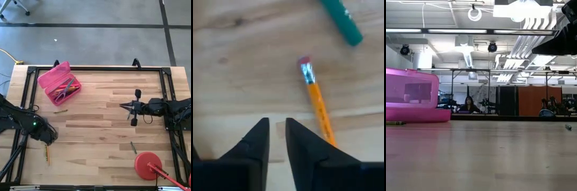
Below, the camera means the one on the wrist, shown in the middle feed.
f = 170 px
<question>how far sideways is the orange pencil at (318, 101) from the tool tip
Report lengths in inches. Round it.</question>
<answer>right: 1 inch</answer>
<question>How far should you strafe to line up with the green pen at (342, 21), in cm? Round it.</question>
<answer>right: 4 centimeters</answer>
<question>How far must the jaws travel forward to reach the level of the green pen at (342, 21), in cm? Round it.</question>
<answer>about 1 centimeter</answer>
